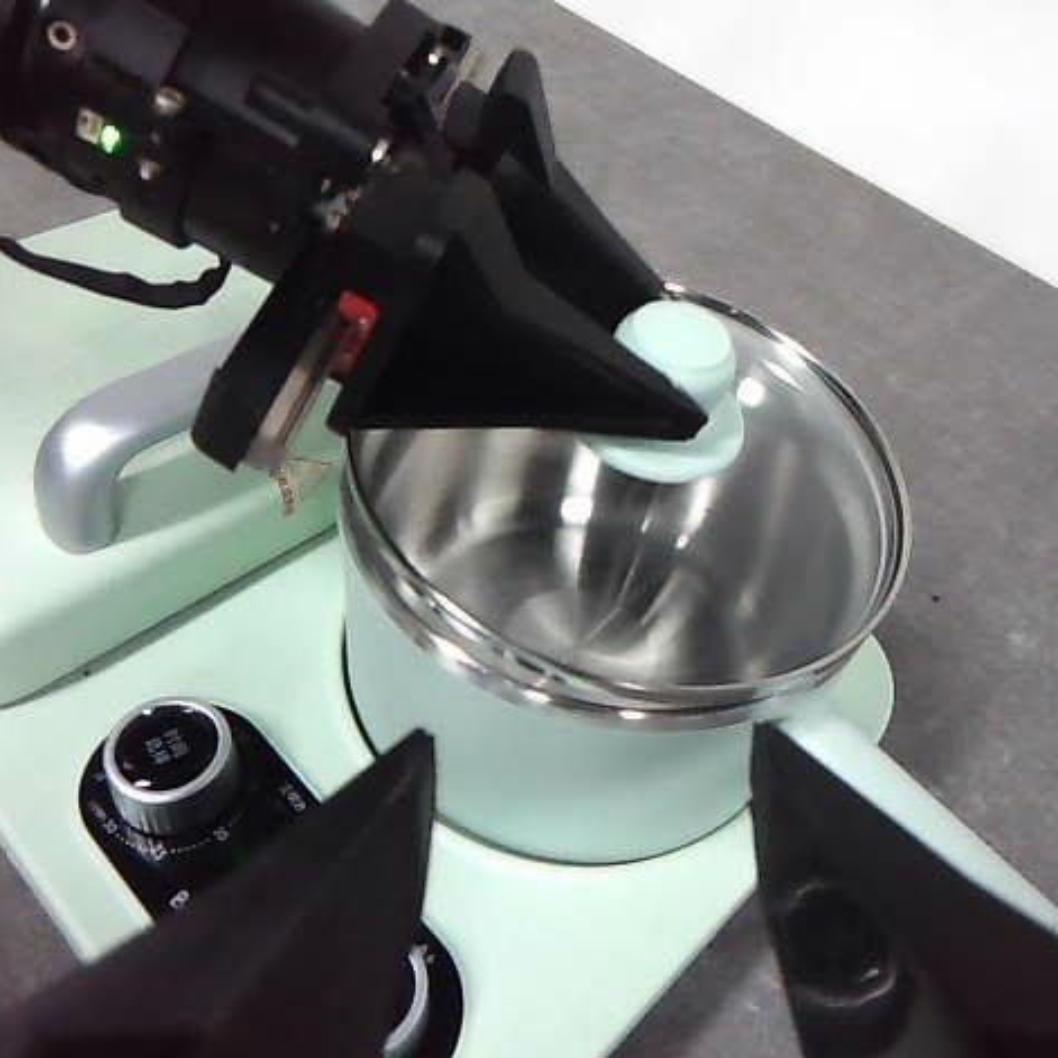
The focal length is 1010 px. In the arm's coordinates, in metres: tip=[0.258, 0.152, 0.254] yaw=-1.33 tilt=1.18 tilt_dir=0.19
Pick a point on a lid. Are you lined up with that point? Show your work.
Lid: at (585, 587)
Where the gripper would land if it went straight down: below the picture
Gap right in the picture ~ 0.015 m
Gap up in the picture ~ 0.152 m
Picture right, in the arm's axes = (cos(yaw), sin(yaw)) = (cos(-1.33), sin(-1.33)) = (0.238, -0.971)
Picture up, in the arm's axes = (-sin(yaw), cos(yaw)) = (0.971, 0.238)
Move = gap right * picture right + gap up * picture up = 0.015 * (0.238, -0.971) + 0.152 * (0.971, 0.238) = (0.151, 0.022) m
New position = tip + move = (0.258, 0.152) + (0.151, 0.022) = (0.409, 0.174) m
Distance to move = sqrt(0.151**2 + 0.022**2) = 0.153 m
Lined up (within 0.02 m)? 0.153 >= 0.02, so no
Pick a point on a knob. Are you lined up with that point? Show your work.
Knob: at (171, 758)
Where the gripper would land if it went straight down: below the picture
Gap right in the picture ~ -0.096 m
Gap up in the picture ~ 0.086 m
Picture right, in the arm's axes = (cos(yaw), sin(yaw)) = (cos(-1.33), sin(-1.33)) = (0.238, -0.971)
Picture up, in the arm's axes = (-sin(yaw), cos(yaw)) = (0.971, 0.238)
Move = gap right * picture right + gap up * picture up = -0.096 * (0.238, -0.971) + 0.086 * (0.971, 0.238) = (0.061, 0.114) m
New position = tip + move = (0.258, 0.152) + (0.061, 0.114) = (0.319, 0.266) m
Distance to move = sqrt(0.061**2 + 0.114**2) = 0.129 m
Lined up (within 0.02 m)? 0.129 >= 0.02, so no
